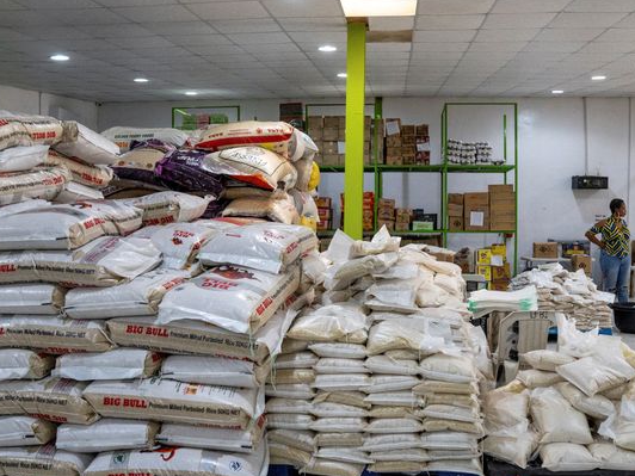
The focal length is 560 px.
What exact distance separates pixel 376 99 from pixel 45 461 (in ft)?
28.6

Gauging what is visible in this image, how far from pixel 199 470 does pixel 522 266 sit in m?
8.40

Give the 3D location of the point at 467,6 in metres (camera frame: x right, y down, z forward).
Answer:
(1.44, -2.22, 5.25)

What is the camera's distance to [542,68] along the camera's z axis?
7.62 m

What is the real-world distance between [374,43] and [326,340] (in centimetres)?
480

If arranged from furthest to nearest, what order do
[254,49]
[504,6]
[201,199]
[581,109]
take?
[581,109] → [254,49] → [504,6] → [201,199]

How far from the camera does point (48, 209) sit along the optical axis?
2.85m

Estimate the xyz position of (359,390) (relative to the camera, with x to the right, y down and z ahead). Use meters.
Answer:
(0.21, 0.74, 2.71)

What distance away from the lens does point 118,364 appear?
2578 mm

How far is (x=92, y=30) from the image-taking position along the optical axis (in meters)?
6.40

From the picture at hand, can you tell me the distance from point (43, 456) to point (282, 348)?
115 cm

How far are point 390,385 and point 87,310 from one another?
4.72 ft

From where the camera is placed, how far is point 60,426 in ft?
8.69

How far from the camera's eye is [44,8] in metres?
5.75

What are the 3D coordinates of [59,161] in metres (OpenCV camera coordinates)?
(-1.45, -0.43, 3.29)

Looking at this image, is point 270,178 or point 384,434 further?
point 270,178

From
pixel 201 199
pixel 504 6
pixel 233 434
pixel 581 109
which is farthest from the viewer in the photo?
pixel 581 109

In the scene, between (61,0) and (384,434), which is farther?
(61,0)

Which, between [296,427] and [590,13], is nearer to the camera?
[296,427]

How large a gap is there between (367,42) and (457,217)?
9.27ft

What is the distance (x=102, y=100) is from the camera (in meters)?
11.0

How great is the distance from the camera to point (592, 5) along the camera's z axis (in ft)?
16.7

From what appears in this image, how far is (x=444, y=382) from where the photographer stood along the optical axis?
2.62 m
